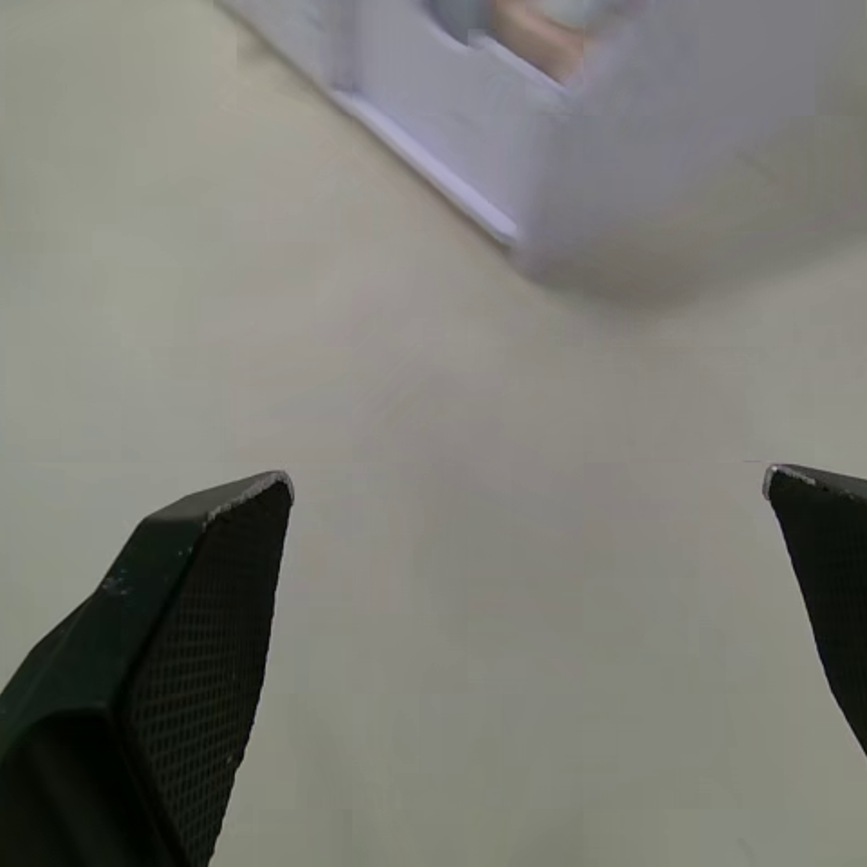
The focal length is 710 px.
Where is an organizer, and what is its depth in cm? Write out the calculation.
Pixel: (678, 85)
Opposite edges: (533, 49), (533, 273)
Size in the image = 273 − 49 = 224 px
Real size ≈ 7.1 cm
Distance from the camera = focal length × real size ÷ size in the image = 710 × 7.1 ÷ 224 = 22.5 cm
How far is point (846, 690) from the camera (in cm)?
8.2
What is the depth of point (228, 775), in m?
0.075
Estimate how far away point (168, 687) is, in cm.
6.2
